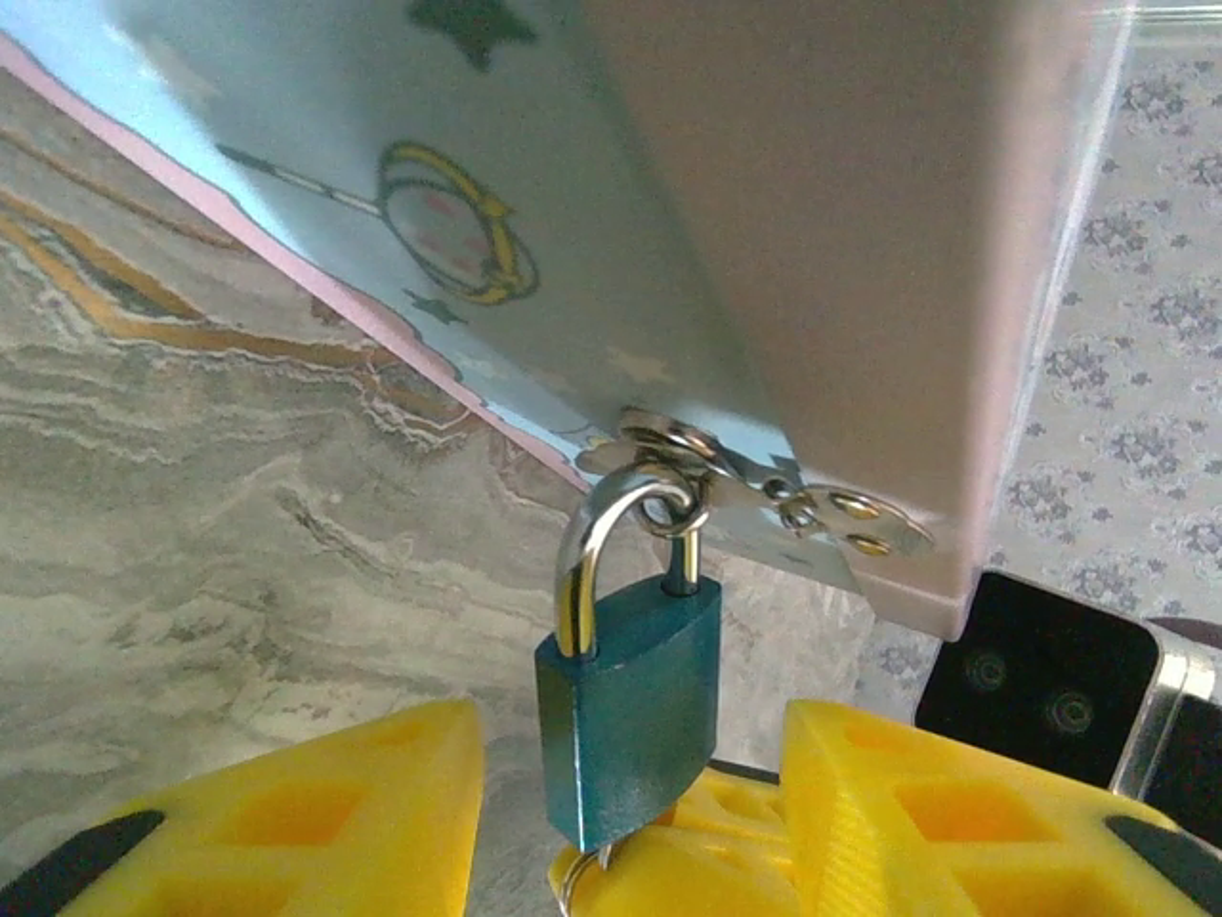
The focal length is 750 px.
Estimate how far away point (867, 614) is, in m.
0.581
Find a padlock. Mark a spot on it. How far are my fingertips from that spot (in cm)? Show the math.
Where the fingertips would meet: pixel (630, 741), depth ≈ 9.3 cm
Padlock: pixel (625, 669), depth ≈ 8.3 cm
Ahead = object depth − fingertip depth = 8.3 − 9.3 = -1.0 cm
Right of the fingertips ≈ -0.1 cm
Down from the fingertips ≈ -1.2 cm
Distance = √(ahead² + right² + down²) = √((-1.0)² + (-0.1)² + (-1.2)²) = 1.6 cm
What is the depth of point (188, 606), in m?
0.085
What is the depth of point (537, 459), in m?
0.137
